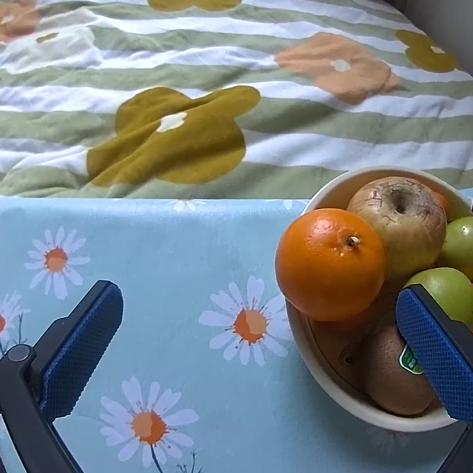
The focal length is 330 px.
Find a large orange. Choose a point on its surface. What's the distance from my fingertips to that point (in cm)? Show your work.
Where the fingertips would meet: pixel (260, 276), depth: about 13.1 cm
Large orange: pixel (329, 255), depth: about 14.6 cm
Forward = object depth - fingertip depth = 14.6 - 13.1 = 1.5 cm
Right of the fingertips: about 3.2 cm
Down from the fingertips: about -0.5 cm
Distance = sqrt(forward^2 + right^2 + down^2) = sqrt(1.5^2 + 3.2^2 + (-0.5)^2) = 3.6 cm
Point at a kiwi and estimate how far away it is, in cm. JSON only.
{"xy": [405, 394], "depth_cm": 14.7}
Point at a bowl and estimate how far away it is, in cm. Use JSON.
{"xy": [329, 344], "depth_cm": 19.2}
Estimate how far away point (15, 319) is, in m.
0.166
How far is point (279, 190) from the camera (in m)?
0.483
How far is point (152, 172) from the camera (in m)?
0.455
